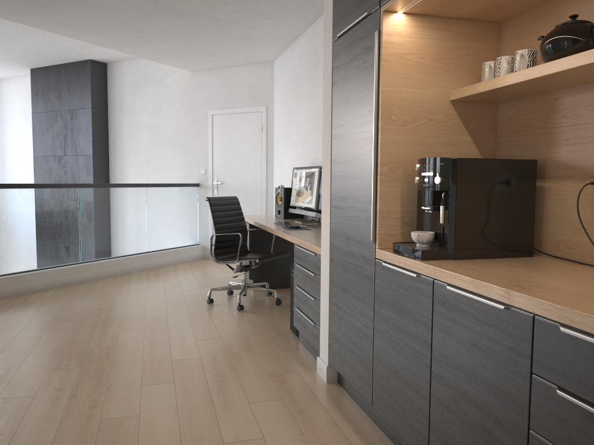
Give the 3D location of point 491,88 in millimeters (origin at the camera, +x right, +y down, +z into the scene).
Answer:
(766, -527, 2026)

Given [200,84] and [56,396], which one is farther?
[200,84]

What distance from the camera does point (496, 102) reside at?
2362 mm

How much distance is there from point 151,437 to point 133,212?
4.50 metres

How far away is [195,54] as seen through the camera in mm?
6384

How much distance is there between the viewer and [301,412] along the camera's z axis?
2551mm

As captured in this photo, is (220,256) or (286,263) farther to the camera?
(286,263)

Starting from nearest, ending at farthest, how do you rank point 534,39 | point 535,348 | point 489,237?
point 535,348 → point 489,237 → point 534,39

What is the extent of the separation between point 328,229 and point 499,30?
131 centimetres

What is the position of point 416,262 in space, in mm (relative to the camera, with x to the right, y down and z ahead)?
(451, 150, 1947)

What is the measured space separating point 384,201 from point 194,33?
4015 mm

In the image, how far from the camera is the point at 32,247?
528 cm

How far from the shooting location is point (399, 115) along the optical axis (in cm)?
225

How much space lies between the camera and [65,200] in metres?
5.59

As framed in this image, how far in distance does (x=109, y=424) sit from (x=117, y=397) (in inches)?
12.2

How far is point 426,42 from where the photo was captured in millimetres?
2260

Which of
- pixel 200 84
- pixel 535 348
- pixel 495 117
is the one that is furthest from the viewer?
pixel 200 84

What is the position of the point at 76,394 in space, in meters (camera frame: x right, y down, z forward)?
(-1.18, 0.92, 2.74)

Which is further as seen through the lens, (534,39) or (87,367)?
(87,367)

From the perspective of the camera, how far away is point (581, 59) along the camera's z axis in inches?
63.0

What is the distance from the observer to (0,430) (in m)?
2.35

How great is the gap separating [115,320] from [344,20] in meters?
2.97

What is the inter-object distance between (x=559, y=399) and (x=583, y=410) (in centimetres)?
7
